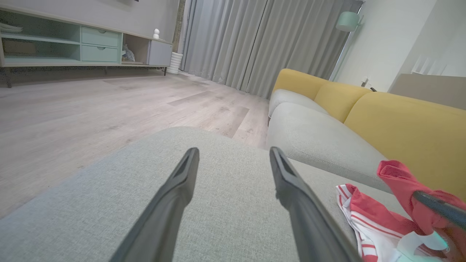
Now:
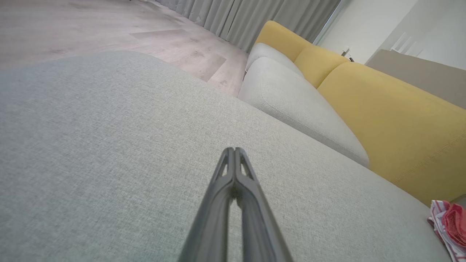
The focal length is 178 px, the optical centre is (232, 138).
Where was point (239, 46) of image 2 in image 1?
[258, 94]
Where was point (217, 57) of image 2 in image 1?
[240, 108]
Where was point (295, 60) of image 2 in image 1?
[314, 98]
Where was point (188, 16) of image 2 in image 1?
[211, 79]
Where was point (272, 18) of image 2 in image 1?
[285, 65]
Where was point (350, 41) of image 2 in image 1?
[366, 71]
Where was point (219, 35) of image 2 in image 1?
[240, 89]
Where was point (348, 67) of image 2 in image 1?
[371, 97]
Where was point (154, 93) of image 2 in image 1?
[204, 163]
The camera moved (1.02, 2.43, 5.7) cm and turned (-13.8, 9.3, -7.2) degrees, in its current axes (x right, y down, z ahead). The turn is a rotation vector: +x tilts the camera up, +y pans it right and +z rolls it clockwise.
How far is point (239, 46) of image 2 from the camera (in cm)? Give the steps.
Match in image 1: (258, 94)
Lens distortion: small
Corrected for the turn = (258, 94) rotated by (13.8, -9.3, 7.2) degrees = (238, 48)
Disparity in y = 48 - 46 = 2 px, too small to triangulate
Estimated depth ≈ 335.7 cm
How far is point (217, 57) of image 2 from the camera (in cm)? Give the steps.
Match in image 1: (240, 108)
Lens distortion: small
Corrected for the turn = (240, 108) rotated by (13.8, -9.3, 7.2) degrees = (217, 60)
Disparity in y = 60 - 57 = 3 px, too small to triangulate
Estimated depth ≈ 210.2 cm
